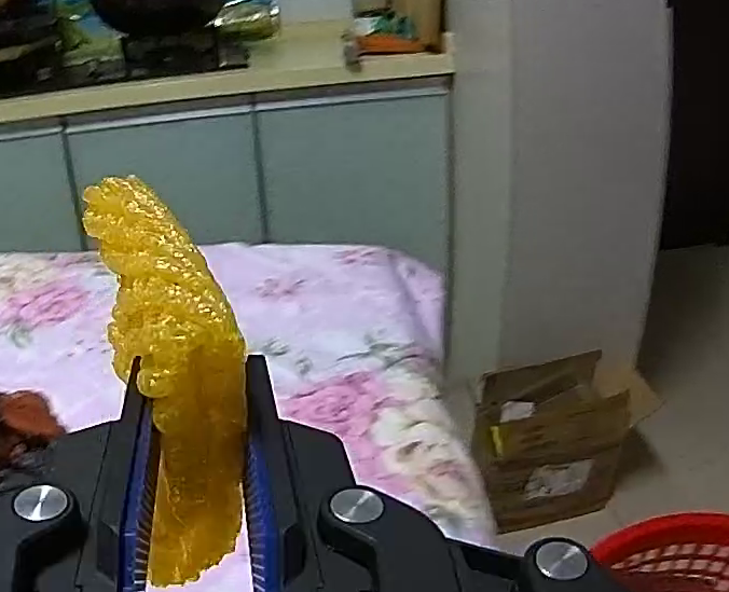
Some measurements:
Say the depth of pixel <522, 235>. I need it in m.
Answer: 1.09m
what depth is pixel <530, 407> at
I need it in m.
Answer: 1.18m
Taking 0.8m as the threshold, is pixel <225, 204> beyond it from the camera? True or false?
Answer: true
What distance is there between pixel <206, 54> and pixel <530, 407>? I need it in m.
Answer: 0.97m
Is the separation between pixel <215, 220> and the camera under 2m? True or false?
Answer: true
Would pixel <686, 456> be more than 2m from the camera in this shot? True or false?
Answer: false
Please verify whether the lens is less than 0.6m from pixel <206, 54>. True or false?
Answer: false
